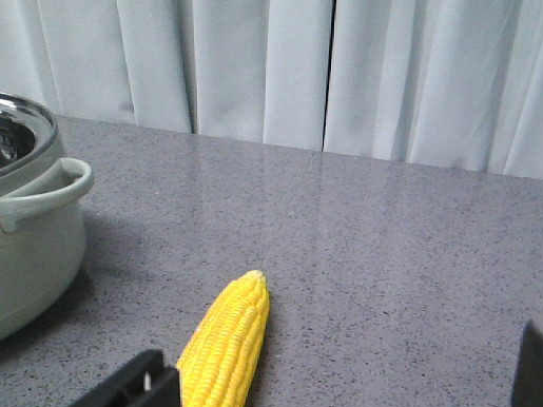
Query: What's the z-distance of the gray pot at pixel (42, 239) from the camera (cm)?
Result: Roughly 37.1 centimeters.
